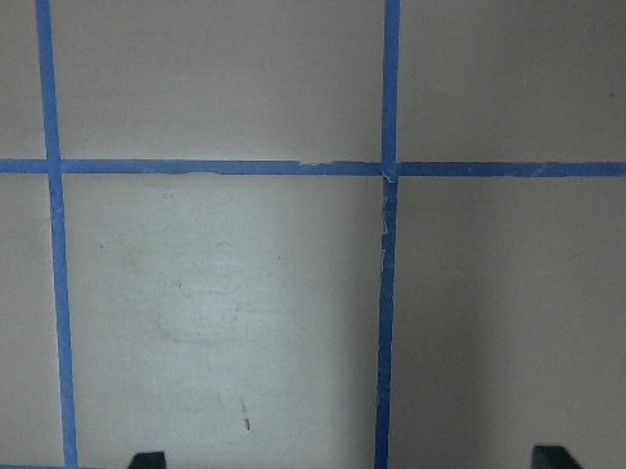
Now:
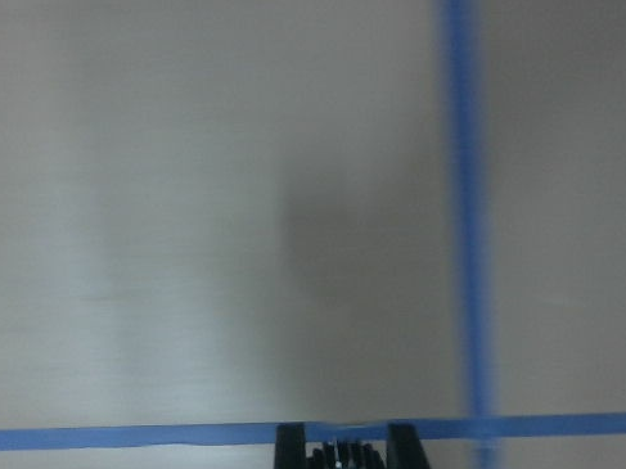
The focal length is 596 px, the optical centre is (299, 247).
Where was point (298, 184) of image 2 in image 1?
[290, 14]
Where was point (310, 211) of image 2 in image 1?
[296, 31]
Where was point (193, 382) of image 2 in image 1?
[221, 136]
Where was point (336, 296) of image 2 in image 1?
[308, 84]
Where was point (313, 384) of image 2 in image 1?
[292, 141]
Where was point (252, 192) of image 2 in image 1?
[263, 18]
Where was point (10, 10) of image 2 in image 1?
out of view
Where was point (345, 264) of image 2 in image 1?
[314, 64]
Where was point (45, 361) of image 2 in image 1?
[134, 119]
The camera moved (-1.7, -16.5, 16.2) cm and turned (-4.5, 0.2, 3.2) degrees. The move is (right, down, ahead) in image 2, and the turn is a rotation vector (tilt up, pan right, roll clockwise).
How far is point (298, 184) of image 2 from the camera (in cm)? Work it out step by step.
Same point in image 1: (290, 14)
Lens distortion: small
Without the rotation = (290, 14) rotated by (4.5, -0.2, -3.2) degrees = (273, -41)
Shift in y = -41 - 184 = -225 px
Pixels from centre = -41 - 247 = -288 px
Depth = (focal length · move down - pixels from centre · move ahead) / shift = (596 · (-16.5) - (-288) · 16.2) / (-225) = (-9834 - (-4665.6)) / (-225) = -5168.4 / (-225) = 23.0 cm
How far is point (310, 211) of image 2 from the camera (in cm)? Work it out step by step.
Same point in image 1: (296, 31)
Lens distortion: small
Without the rotation = (296, 31) rotated by (4.5, -0.2, -3.2) degrees = (280, -23)
Shift in y = -23 - 211 = -234 px
Pixels from centre = -23 - 247 = -270 px
Depth = (focal length · move down - pixels from centre · move ahead) / shift = (596 · (-16.5) - (-270) · 16.2) / (-234) = (-9834 - (-4374)) / (-234) = -5460 / (-234) = 23.3 cm
